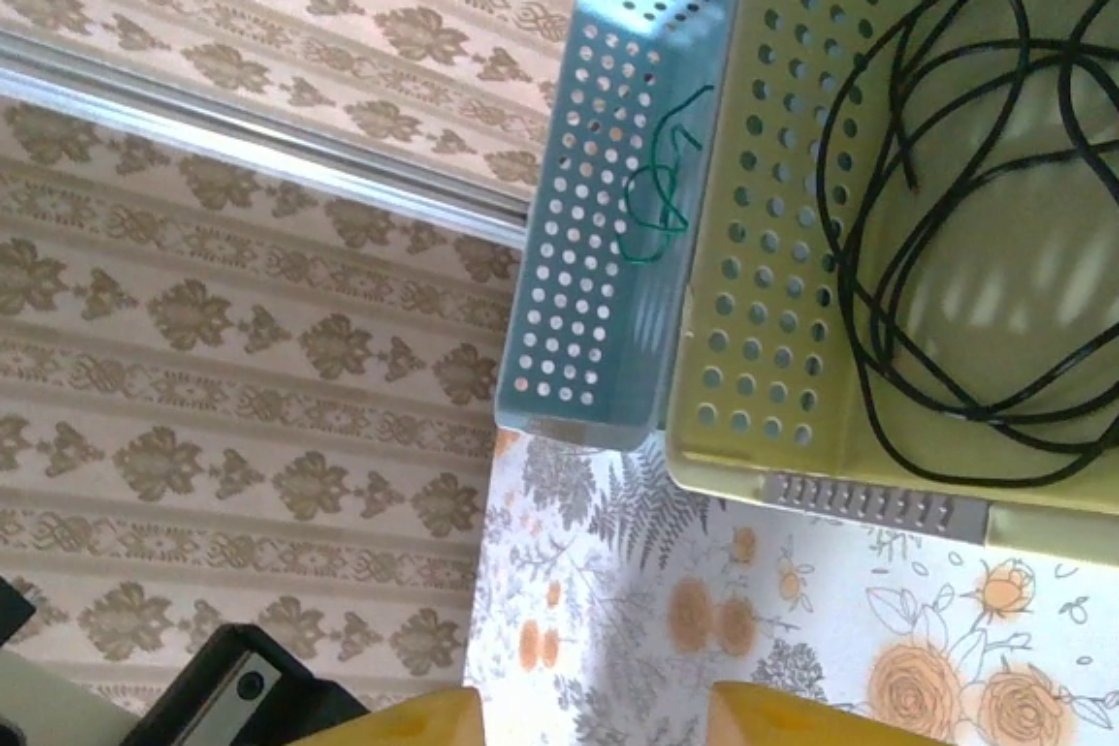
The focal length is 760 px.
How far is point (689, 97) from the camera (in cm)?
49.3
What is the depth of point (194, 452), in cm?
69.7
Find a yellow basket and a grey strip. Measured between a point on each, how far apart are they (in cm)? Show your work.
Yellow basket: at (1028, 274), depth ≈ 25.7 cm
Grey strip: at (6, 64), depth ≈ 62.8 cm
Offset across the image ≈ 68.6 cm
Depth offset = 62.8 - 25.7 = 37.1 cm
Straight-line distance = √(offset across the image² + depth offset²) = √(68.6² + 37.1²) = 78.0 cm
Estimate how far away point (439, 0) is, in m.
0.536
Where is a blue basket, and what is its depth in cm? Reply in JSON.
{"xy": [596, 312], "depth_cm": 51.0}
